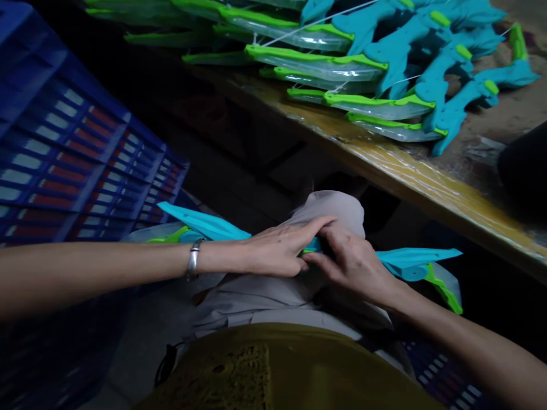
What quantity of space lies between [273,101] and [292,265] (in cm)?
38.4

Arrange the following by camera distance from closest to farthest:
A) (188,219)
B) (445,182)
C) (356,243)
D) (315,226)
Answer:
(356,243) → (315,226) → (188,219) → (445,182)

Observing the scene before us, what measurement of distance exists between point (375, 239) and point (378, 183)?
0.77 meters

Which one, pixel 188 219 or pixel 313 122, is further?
pixel 313 122

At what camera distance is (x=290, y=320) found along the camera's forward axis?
0.893ft

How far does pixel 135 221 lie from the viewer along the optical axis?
1.563 ft

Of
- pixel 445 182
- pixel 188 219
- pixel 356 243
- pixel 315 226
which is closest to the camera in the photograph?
pixel 356 243

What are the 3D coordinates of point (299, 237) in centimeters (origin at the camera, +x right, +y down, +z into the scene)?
(3.3, 5.2, 21.9)

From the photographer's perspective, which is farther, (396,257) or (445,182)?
(445,182)

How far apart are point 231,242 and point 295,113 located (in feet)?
1.09

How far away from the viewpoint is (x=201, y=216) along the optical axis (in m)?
0.26

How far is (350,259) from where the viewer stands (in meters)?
0.20

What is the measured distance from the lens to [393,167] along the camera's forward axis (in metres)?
0.30

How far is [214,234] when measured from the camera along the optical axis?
25.6 cm

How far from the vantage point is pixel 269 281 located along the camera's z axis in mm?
298

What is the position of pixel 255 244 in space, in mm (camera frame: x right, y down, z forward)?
(-20, 59, 209)

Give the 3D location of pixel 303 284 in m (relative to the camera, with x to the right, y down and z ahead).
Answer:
(0.051, 0.176, 0.299)

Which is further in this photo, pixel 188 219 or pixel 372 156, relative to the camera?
pixel 372 156

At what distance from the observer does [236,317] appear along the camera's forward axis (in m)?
0.28

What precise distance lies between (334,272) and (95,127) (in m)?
0.50

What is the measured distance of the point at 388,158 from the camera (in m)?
0.31

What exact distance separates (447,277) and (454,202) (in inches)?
6.68

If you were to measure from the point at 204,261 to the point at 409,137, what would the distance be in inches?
15.24
